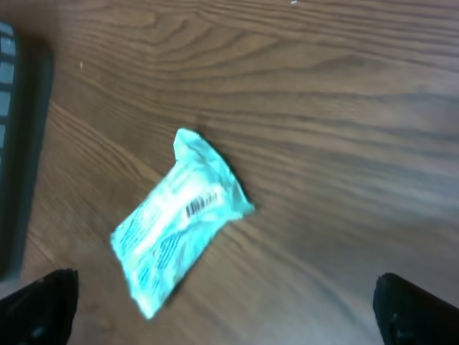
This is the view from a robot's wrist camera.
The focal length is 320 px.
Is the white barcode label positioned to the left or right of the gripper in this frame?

Left.

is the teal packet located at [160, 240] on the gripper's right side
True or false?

False.

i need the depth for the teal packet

8.8 inches.

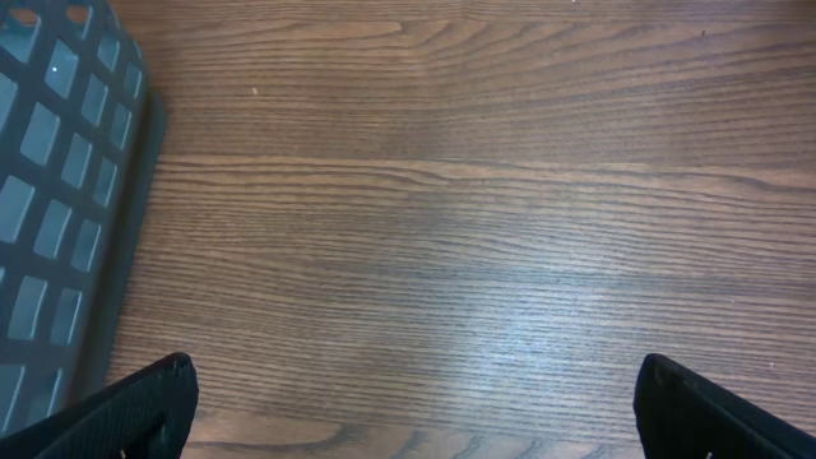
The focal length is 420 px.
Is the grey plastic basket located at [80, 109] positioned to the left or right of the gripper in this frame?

Left.

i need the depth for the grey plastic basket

8.0 inches.

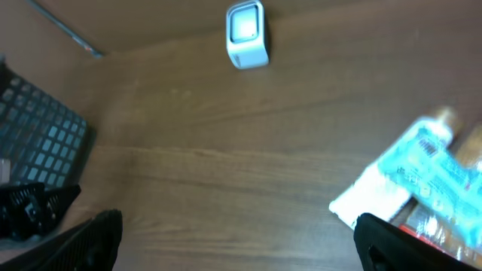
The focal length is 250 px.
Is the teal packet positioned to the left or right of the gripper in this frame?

Right.

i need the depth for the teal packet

11.4 inches.

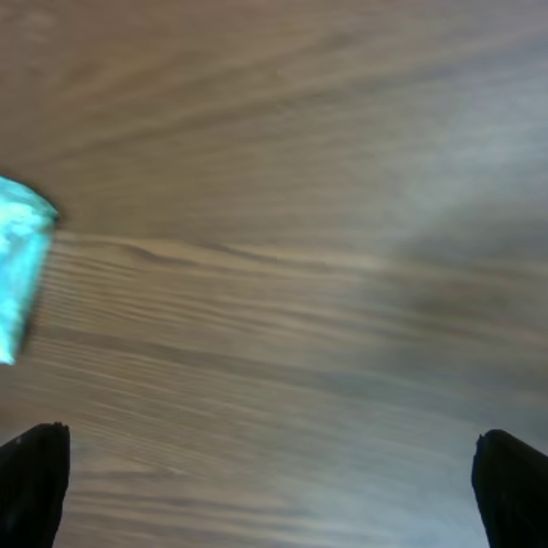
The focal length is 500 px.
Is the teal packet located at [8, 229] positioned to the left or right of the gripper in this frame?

Left.

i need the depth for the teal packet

13.7 inches.

